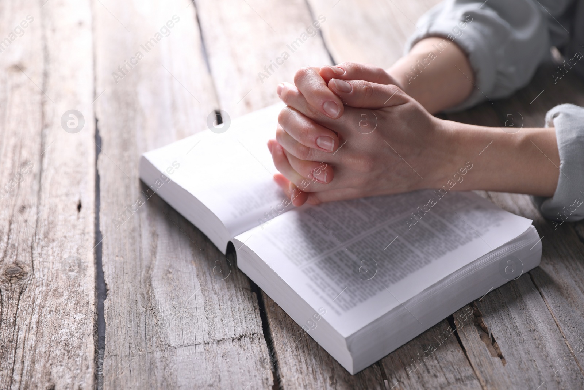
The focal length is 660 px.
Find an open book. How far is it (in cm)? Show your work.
Position in the image: (341, 241)
Opposite edges: (142, 174), (516, 276)
Apparent span = sqrt((516 - 142)^2 + (276 - 174)^2) = 388 px
True span: about 25.0 cm
Distance from the camera = focal length * true span / apparent span = 660 * 25.0 / 388 = 42.5 cm
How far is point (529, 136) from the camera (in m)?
0.465
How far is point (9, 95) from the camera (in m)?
0.580
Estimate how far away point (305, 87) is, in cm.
43.9
